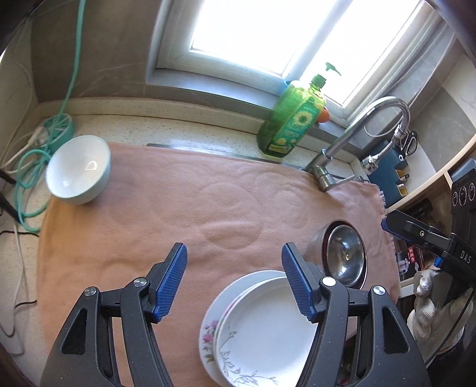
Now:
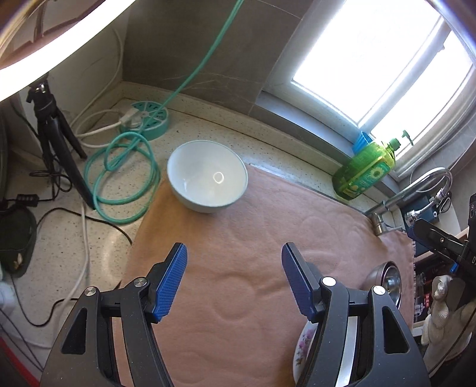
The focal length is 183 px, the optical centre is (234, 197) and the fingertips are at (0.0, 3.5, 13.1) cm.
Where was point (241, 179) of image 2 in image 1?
[103, 162]
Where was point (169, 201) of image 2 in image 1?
[61, 201]
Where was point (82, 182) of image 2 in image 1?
[8, 204]
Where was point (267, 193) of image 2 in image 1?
[155, 169]
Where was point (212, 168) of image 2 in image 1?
[87, 160]
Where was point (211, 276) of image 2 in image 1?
[97, 265]
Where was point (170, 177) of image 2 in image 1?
[48, 181]
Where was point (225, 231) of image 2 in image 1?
[106, 218]
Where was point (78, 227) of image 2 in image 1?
[15, 243]
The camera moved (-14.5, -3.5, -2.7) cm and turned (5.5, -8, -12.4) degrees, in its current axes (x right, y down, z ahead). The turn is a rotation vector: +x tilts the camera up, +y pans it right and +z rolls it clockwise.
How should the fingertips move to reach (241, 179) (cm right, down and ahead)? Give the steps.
Same point in image 1: (103, 162)
Lens distortion: too large to triangulate
Depth ≈ 25.6 cm
Right of the camera = (x - centre x) * depth / focal length = (241 - 234) * 25.6 / 183 = 1.0 cm
Down from the camera = (y - centre y) * depth / focal length = (179 - 197) * 25.6 / 183 = -2.5 cm
Offset = (right, down, depth) - fingertips = (1.0, -2.5, 25.6) - (0.0, 3.5, 13.1) = (1.0, -6.0, 12.5) cm
Between the fingers? no
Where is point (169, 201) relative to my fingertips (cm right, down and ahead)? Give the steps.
Same point in image 1: (61, 201)
Lens distortion: too large to triangulate
Depth ≈ 25.2 cm
Right of the camera ≈ -9.4 cm
Down from the camera ≈ 0.5 cm
Offset = (right, down, depth) - fingertips = (-9.4, 0.5, 25.2) - (0.0, 3.5, 13.1) = (-9.4, -3.0, 12.1) cm
Between the fingers? no
